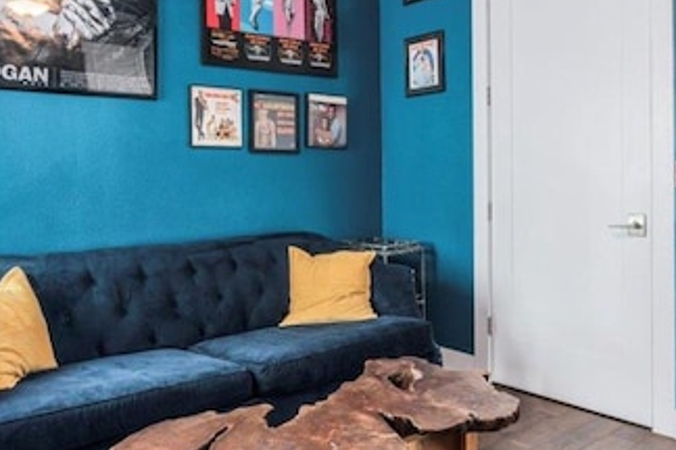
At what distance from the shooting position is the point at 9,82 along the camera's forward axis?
282 cm

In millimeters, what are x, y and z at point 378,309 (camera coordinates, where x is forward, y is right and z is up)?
(3364, 195, -410)

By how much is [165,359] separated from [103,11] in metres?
1.66

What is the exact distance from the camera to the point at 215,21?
3.50m

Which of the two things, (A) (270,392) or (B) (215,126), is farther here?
(B) (215,126)

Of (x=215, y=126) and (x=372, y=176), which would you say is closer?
(x=215, y=126)

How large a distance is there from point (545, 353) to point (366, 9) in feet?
7.56

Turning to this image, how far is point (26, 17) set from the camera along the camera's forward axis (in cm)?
284

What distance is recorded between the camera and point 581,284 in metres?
3.40

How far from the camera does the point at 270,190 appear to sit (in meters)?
3.80

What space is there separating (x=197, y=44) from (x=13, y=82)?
0.97m

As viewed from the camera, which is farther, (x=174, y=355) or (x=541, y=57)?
(x=541, y=57)

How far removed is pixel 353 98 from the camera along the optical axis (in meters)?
4.17

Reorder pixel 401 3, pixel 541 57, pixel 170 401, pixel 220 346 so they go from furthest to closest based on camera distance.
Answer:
pixel 401 3 → pixel 541 57 → pixel 220 346 → pixel 170 401

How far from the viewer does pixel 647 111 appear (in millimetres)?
3085

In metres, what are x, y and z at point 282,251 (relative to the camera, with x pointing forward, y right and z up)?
(3.50, -0.29, -0.13)

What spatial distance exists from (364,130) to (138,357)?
215 centimetres

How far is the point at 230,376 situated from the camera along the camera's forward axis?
251 cm

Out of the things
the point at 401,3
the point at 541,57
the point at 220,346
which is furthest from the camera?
the point at 401,3

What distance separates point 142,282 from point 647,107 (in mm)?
2401

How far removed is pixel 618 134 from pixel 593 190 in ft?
0.95

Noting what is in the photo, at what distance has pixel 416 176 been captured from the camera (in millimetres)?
4150

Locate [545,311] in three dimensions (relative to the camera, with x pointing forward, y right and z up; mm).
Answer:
(3571, 1063, -438)
